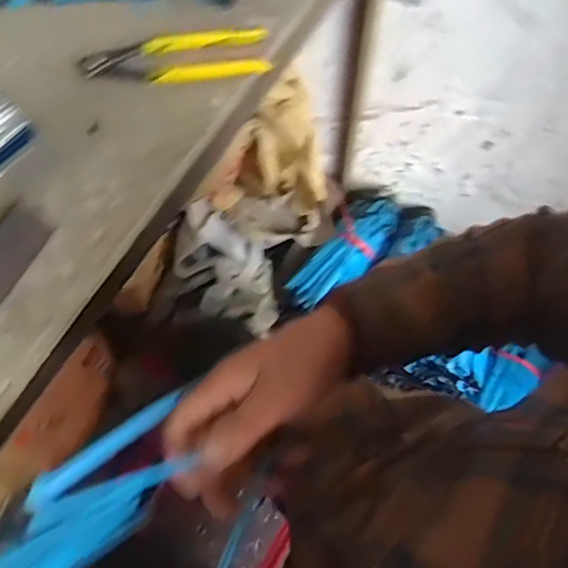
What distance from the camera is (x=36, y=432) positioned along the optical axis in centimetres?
93.8

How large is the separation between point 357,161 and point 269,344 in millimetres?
821

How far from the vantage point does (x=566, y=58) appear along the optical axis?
670 millimetres

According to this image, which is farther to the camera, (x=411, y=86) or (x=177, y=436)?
(x=411, y=86)

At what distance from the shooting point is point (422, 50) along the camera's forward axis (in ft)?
2.627

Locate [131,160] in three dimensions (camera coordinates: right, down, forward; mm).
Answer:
(-130, -105, 472)

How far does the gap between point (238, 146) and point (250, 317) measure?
0.310m

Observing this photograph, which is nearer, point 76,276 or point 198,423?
point 198,423

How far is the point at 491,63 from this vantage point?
742mm

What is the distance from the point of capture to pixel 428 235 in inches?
41.42

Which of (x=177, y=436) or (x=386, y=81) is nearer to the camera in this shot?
(x=177, y=436)

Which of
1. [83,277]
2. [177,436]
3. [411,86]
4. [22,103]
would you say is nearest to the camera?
[177,436]

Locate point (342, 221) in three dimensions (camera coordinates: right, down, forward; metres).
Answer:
(0.113, -0.120, 1.068)

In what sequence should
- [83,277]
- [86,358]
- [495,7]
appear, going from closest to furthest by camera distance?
[83,277] → [495,7] → [86,358]

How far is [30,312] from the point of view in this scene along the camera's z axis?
16.15 inches

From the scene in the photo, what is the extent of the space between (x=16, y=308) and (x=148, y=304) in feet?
1.959

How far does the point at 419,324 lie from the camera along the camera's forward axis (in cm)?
37.3

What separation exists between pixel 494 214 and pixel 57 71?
0.798 metres

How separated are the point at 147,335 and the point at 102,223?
1.986ft

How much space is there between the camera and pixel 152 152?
0.472 metres

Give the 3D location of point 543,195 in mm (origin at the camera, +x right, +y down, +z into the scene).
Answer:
(438, -149, 926)

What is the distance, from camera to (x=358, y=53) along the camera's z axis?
0.892m

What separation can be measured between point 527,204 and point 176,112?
70.8cm
